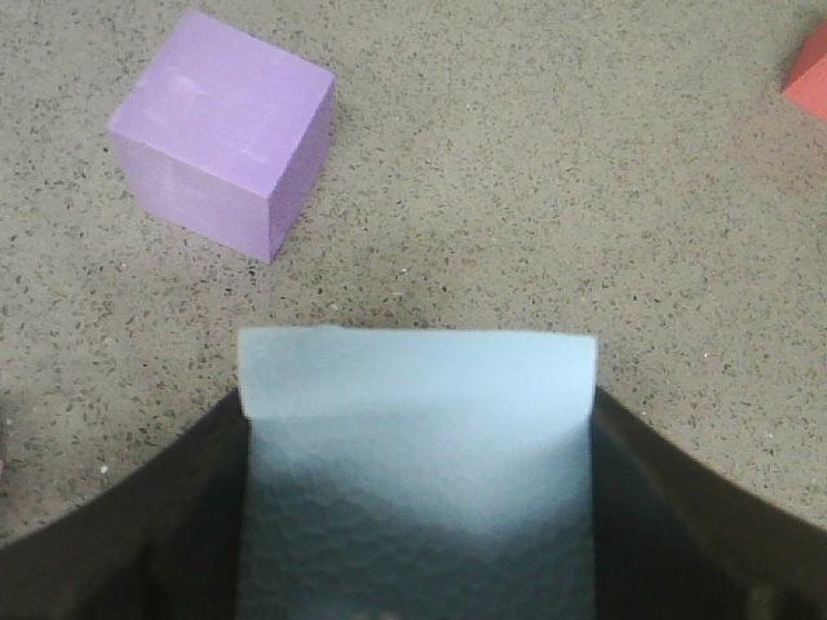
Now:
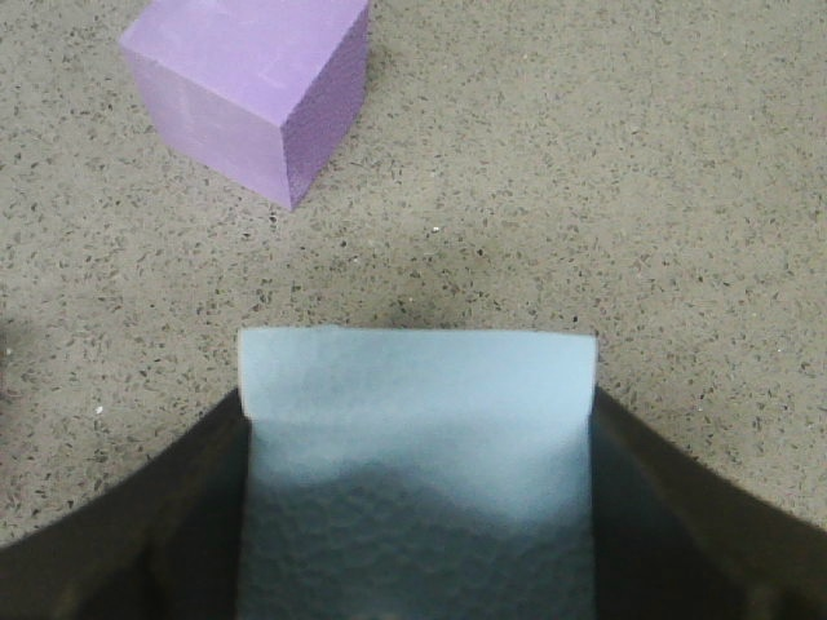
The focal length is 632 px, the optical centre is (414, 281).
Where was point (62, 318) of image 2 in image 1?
[58, 385]
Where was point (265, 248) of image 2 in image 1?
[247, 301]
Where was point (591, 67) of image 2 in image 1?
[526, 112]
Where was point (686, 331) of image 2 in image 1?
[627, 345]
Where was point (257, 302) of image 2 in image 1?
hidden
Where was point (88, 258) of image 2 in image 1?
[78, 325]
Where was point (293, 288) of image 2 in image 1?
hidden
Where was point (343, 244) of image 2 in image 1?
[319, 291]
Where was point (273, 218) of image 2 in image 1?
[252, 272]
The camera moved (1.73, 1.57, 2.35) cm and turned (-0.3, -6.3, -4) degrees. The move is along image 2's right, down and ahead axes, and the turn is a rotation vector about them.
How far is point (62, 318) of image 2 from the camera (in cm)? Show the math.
Same point in image 1: (58, 385)
Lens distortion: small
With the camera's turn undone = (58, 385) rotated by (0.3, 6.3, 4) degrees = (139, 355)
Parallax in x = 139 - 62 = 77 px
Pixels from centre = 139 - 414 = -275 px
Depth = (focal length · move right - pixels from centre · move ahead) / parallax = (632 · 1.73 - (-275) · 2.35) / 77 = (1093.36 - (-646.25)) / 77 = 1739.61 / 77 = 22.6 cm
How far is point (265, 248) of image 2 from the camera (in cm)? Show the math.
Same point in image 1: (247, 301)
Lens distortion: small
With the camera's turn undone = (247, 301) rotated by (0.3, 6.3, 4) degrees = (319, 288)
Parallax in x = 319 - 265 = 54 px
Pixels from centre = 319 - 414 = -95 px
Depth = (focal length · move right - pixels from centre · move ahead) / parallax = (632 · 1.73 - (-95) · 2.35) / 54 = (1093.36 - (-223.25)) / 54 = 1316.61 / 54 = 24.4 cm
